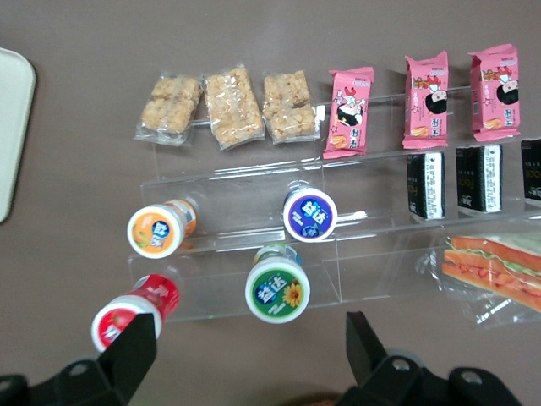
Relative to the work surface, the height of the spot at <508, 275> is 21.5 cm.
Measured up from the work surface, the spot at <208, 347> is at 0.0 cm.
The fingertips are 35.0 cm off the work surface.
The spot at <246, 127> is 5.3 cm above the work surface.
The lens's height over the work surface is 49.8 cm.
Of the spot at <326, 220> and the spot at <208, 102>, the spot at <326, 220> is higher.
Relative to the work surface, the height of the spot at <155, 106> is 4.1 cm.
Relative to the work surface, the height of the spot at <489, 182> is 14.4 cm.
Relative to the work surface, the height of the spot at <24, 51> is 0.0 cm.
